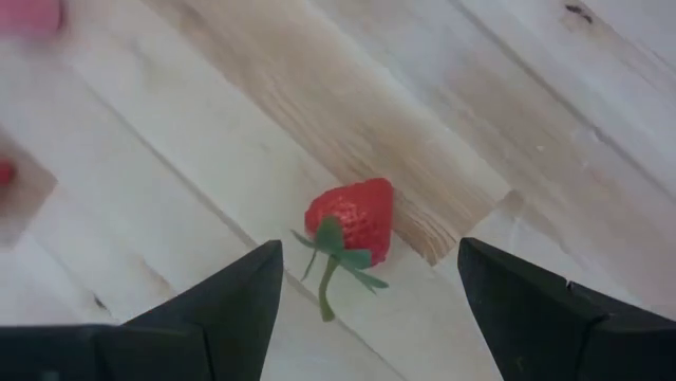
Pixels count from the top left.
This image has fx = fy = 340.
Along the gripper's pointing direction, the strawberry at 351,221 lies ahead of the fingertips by 7 mm.
